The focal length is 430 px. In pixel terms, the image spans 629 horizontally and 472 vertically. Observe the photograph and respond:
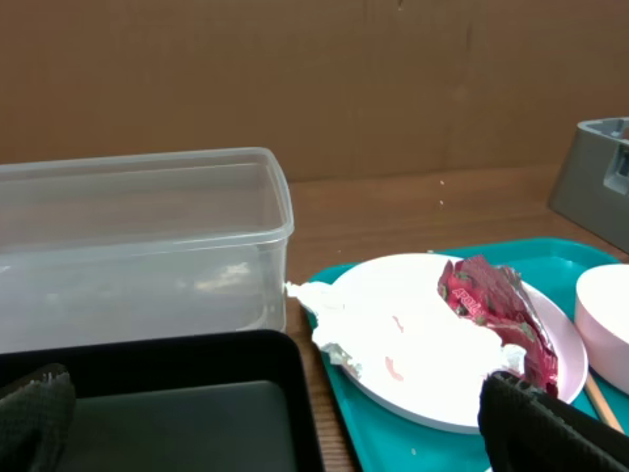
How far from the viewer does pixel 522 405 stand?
0.084 metres

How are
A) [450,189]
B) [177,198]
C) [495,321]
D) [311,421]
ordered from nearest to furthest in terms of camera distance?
[311,421] → [495,321] → [177,198] → [450,189]

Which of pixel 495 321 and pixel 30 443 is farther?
pixel 495 321

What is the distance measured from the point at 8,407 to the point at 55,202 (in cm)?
40.8

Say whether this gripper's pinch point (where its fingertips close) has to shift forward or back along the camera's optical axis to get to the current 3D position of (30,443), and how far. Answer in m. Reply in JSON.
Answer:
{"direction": "back", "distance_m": 0.019}

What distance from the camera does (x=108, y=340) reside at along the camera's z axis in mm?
316

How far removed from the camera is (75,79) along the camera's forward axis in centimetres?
49.9

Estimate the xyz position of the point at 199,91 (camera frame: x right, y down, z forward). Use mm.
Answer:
(-147, -186, 535)

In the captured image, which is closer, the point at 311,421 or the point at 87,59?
the point at 311,421

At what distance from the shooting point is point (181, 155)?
417mm

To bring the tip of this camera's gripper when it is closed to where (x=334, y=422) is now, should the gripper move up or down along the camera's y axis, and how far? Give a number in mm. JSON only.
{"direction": "down", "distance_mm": 88}

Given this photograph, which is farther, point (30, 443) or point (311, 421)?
point (311, 421)

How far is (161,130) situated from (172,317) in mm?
328

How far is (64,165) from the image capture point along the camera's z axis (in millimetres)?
396

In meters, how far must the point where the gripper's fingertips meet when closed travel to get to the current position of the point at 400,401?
0.213

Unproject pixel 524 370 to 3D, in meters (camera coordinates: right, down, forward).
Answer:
(0.134, 0.086, 0.283)

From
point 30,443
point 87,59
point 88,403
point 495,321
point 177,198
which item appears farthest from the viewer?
point 87,59

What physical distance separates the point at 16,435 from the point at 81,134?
1.807ft

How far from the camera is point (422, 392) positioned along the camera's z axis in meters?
0.292

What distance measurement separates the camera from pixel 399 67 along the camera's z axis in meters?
0.572

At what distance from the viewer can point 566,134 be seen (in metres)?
0.674

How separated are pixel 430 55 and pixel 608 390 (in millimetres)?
437

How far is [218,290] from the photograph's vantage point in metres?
0.303

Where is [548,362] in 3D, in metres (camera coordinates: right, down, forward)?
(0.148, 0.081, 0.282)

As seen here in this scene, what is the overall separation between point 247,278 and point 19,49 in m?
0.427

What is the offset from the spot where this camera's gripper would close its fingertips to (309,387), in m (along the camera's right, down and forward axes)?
(0.005, 0.074, 0.208)

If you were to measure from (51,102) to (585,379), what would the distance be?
1.993 feet
